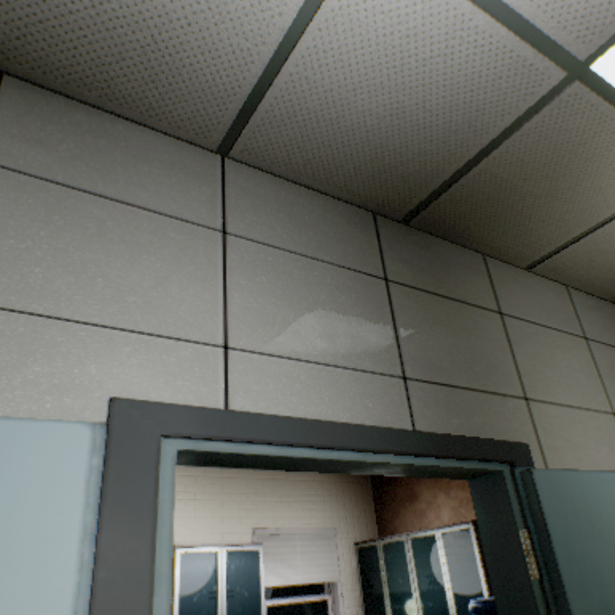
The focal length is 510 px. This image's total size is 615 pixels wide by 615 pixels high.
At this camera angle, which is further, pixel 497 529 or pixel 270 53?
pixel 497 529

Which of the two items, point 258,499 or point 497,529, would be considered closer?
point 497,529

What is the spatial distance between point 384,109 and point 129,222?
106cm

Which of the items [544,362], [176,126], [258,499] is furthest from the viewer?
[258,499]

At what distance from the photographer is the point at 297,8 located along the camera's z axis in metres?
1.64

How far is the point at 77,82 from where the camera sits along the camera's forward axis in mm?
1789

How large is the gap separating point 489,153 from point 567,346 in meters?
1.40

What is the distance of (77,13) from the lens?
159 centimetres

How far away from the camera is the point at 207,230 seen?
6.32 feet

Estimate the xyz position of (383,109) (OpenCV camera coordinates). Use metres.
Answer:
(0.29, -0.76, 2.00)

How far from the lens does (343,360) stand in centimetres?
199

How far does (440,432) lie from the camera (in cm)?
210

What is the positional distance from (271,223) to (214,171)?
312 millimetres

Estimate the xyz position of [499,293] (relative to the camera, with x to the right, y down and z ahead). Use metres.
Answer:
(1.08, -0.07, 2.87)

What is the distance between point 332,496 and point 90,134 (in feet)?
22.1

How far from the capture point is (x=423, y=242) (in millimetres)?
2687

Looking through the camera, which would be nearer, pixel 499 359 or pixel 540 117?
pixel 540 117

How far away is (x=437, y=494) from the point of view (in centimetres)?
686

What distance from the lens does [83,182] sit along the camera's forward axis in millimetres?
1725

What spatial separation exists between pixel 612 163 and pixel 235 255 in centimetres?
179

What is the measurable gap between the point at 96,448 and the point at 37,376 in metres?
0.31

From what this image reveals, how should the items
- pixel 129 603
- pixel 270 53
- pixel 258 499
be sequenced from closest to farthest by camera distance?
pixel 129 603 → pixel 270 53 → pixel 258 499

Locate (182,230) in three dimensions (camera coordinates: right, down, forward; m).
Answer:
(-0.45, -0.28, 1.86)
